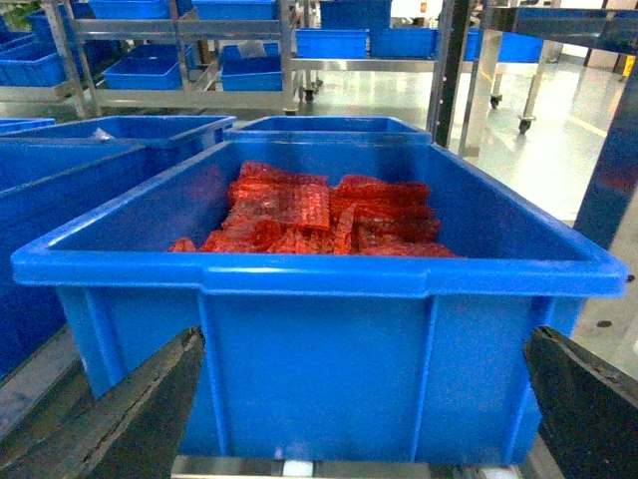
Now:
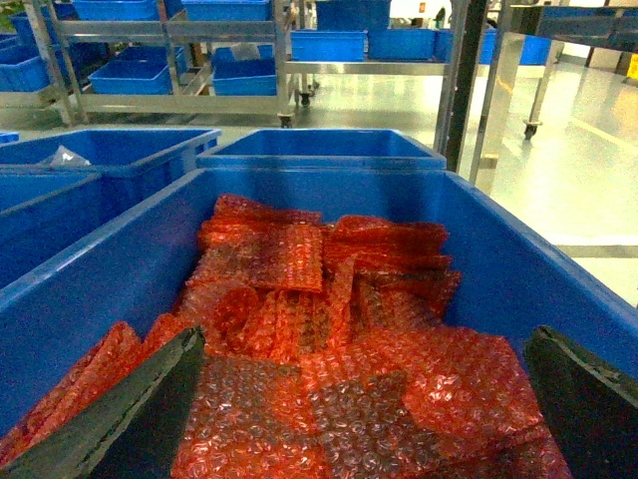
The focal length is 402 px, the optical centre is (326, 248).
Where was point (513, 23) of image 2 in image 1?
[493, 21]
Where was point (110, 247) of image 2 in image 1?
[175, 183]
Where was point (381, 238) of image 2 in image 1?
[376, 193]
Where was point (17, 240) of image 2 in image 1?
[93, 188]
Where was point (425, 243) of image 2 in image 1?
[412, 199]
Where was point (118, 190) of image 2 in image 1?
[159, 157]
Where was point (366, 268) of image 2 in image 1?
[364, 217]
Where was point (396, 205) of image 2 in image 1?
[389, 172]
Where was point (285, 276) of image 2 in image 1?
[300, 218]
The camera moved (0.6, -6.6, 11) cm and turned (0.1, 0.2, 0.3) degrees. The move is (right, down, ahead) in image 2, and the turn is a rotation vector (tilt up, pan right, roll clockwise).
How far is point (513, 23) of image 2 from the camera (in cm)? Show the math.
Same point in image 1: (493, 21)
Lens distortion: small
Without the rotation = (493, 21) rotated by (-0.1, -0.2, -0.3) degrees = (490, 21)
Shift in x = 490 - 513 = -23 px
Pixels from centre = 490 - 326 = 164 px
Depth = (focal length * move right - pixels from centre * move ahead) / shift = (402 * 0.6 - 164 * 11) / (-23) = (241.2 - 1804) / (-23) = -1562.8 / (-23) = 67.9 cm
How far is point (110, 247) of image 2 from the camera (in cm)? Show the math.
Same point in image 1: (175, 183)
Lens distortion: small
Without the rotation = (175, 183) rotated by (-0.1, -0.2, -0.3) degrees = (173, 184)
Shift in x = 173 - 110 = 63 px
Pixels from centre = 173 - 326 = -153 px
Depth = (focal length * move right - pixels from centre * move ahead) / shift = (402 * 0.6 - (-153) * 11) / 63 = (241.2 - (-1683)) / 63 = 1924.2 / 63 = 30.5 cm
